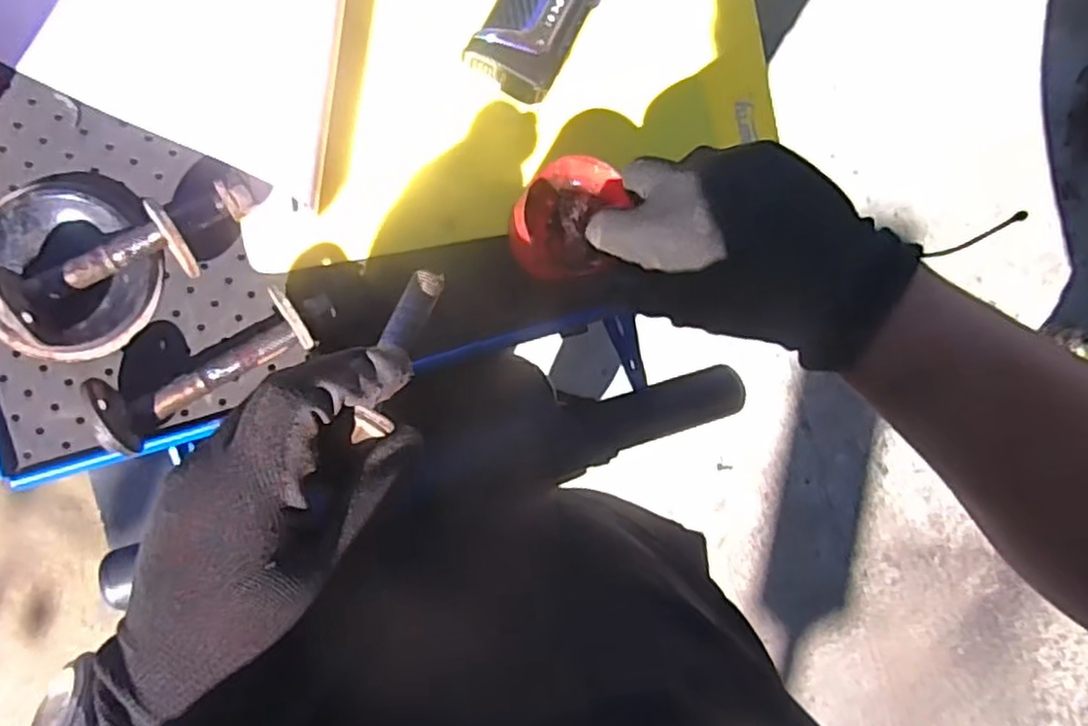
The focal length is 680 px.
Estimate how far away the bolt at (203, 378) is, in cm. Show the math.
Edges: (95, 426), (305, 323)
True size ≈ 12.8 cm
Size in the image = √((305 − 95)² + (426 − 323)²) = 234 px
Distance = focal length × true size / size in the image = 680 × 12.8 / 234 = 37.2 cm
